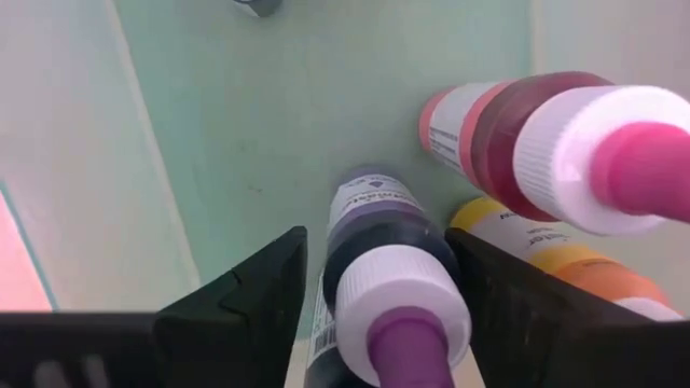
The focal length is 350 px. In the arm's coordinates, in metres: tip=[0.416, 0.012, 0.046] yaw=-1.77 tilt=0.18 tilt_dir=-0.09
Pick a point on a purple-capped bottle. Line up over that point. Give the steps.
Purple-capped bottle: pixel (390, 291)
Spot straight below the gripper: (378, 254)
Offset right in the picture ≈ -0.002 m
Offset up in the picture ≈ 0.008 m (measured in the arm's xy plane; from this camera angle, the point appears below the landing spot)
Picture right, in the arm's axes = (cos(yaw), sin(yaw)) = (cos(-1.77), sin(-1.77)) = (-0.198, -0.980)
Picture up, in the arm's axes = (-sin(yaw), cos(yaw)) = (0.980, -0.198)
Move = offset right × picture right + offset up × picture up = -0.002 × (-0.198, -0.980) + 0.008 × (0.980, -0.198) = (0.008, 0.000) m
Goal = tip + move = (0.416, 0.012) + (0.008, 0.000) = (0.424, 0.012) m
Distance to move = √(0.008² + 0.000²) = 0.008 m
Lined up before moving (within 0.02 m)? 0.008 < 0.02, so yes
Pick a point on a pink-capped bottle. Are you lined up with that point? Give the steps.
Pink-capped bottle: pixel (582, 134)
Spot straight below the gripper: (378, 254)
Offset right in the picture ≈ 0.030 m
Offset up in the picture ≈ 0.038 m
Picture right, in the arm's axes = (cos(yaw), sin(yaw)) = (cos(-1.77), sin(-1.77)) = (-0.198, -0.980)
Picture up, in the arm's axes = (-sin(yaw), cos(yaw)) = (0.980, -0.198)
Move = offset right × picture right + offset up × picture up = 0.030 × (-0.198, -0.980) + 0.038 × (0.980, -0.198) = (0.031, -0.037) m
Goal = tip + move = (0.416, 0.012) + (0.031, -0.037) = (0.447, -0.025) m
Distance to move = √(0.031² + (-0.037)²) = 0.048 m
Lined up (within 0.02 m)? 0.048 ≥ 0.02, so no
